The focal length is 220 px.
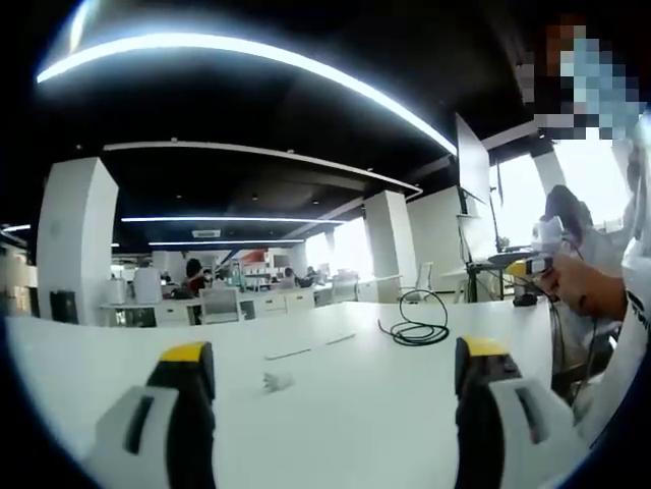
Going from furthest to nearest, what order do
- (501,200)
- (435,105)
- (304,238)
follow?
(304,238) > (435,105) > (501,200)

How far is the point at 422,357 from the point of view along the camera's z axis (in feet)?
1.272

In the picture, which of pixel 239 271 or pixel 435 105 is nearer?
pixel 435 105

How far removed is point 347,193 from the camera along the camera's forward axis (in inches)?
200.23

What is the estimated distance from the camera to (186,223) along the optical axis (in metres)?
4.760

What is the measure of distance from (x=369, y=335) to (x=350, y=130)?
2961mm

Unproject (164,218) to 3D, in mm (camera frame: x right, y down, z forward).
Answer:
(-3965, -589, 3993)

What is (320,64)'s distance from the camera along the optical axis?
1322 mm

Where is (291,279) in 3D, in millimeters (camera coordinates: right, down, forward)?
(-663, 633, 3650)

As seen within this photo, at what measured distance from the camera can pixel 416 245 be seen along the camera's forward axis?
5.495 meters

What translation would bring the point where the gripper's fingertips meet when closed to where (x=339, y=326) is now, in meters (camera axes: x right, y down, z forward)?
(0.039, 0.263, 0.640)

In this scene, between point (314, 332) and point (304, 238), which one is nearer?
point (314, 332)

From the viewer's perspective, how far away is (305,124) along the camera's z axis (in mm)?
2585

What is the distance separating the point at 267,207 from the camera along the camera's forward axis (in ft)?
16.515

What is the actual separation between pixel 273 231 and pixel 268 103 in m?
4.500

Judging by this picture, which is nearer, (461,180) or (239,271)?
(461,180)

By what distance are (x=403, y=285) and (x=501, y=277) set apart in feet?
9.861

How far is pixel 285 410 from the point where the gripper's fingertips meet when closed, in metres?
0.261

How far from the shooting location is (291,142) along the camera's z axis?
9.464ft

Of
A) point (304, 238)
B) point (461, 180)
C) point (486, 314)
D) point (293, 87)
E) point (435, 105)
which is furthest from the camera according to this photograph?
point (304, 238)

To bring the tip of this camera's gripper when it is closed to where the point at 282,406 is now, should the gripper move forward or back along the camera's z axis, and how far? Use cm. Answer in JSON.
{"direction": "forward", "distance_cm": 14.4}

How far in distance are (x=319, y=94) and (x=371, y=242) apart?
11.917ft

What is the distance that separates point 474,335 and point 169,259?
732.9cm

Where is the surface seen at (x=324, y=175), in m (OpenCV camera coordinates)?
(-0.089, -1.302, 4.013)

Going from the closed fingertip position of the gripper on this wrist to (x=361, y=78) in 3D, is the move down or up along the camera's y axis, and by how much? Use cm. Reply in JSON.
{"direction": "up", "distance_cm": 158.0}

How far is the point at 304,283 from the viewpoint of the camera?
138.73 inches

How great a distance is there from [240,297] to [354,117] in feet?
9.221
